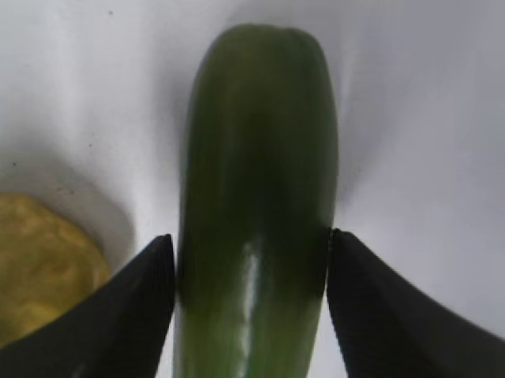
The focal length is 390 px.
Which way should you move, and how far in each direction, so you point directly at the cucumber at pixel (256, 197)? 0.001 m right and 0.028 m up.
For the next grasp on the pear at pixel (39, 268), shift left or shift right? Left.
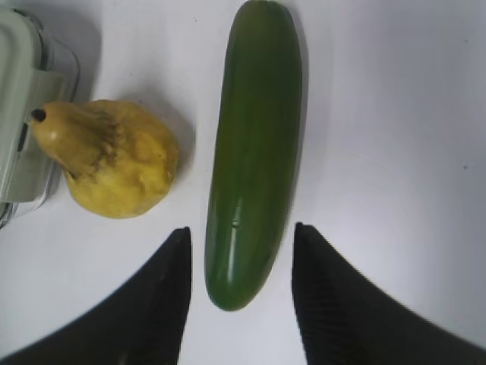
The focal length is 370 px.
For the next grasp on the lumpy pear at pixel (115, 156), shift left or shift right? Left.
